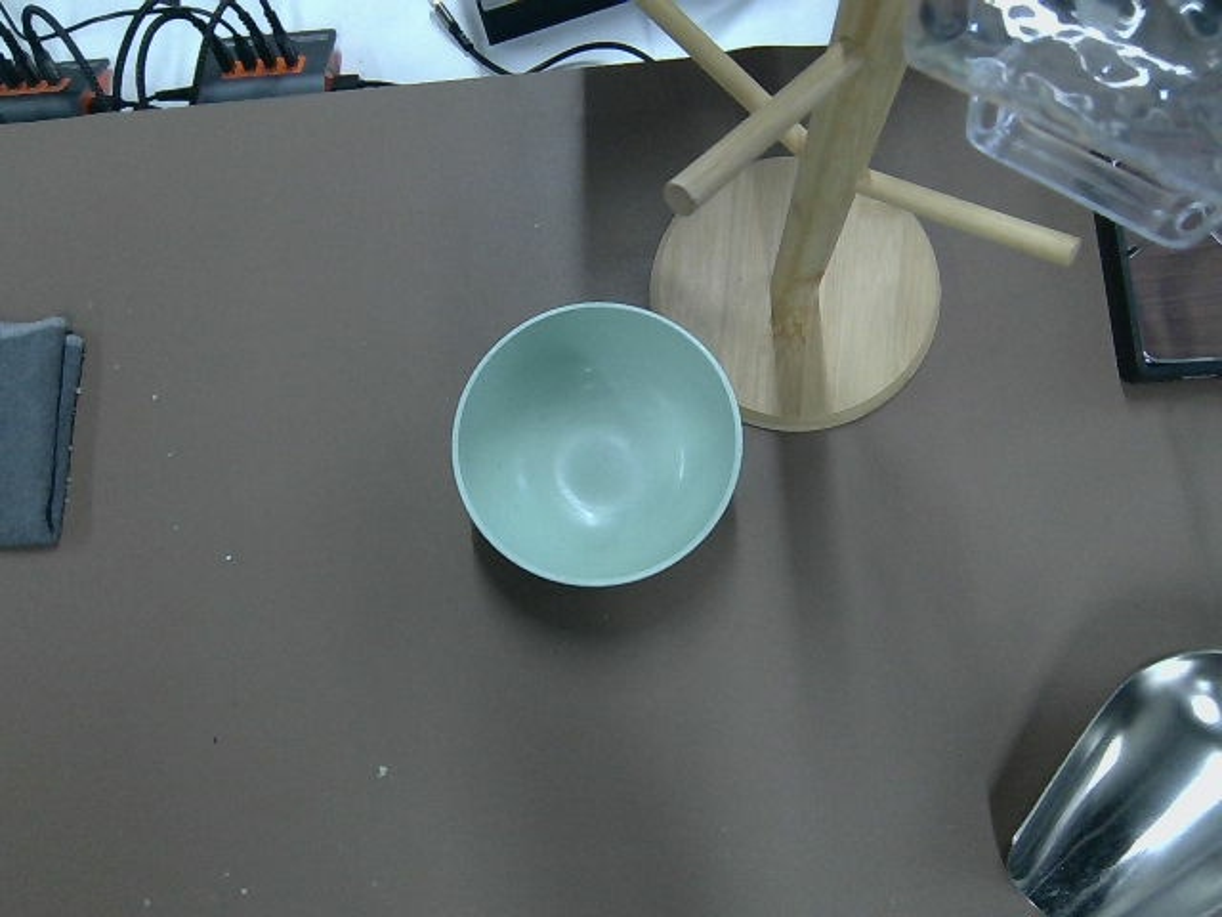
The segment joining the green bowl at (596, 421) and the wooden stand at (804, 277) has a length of 12.7 centimetres.
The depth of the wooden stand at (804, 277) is 42.5 centimetres.
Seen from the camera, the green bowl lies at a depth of 46.2 centimetres.
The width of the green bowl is 13.5 centimetres.
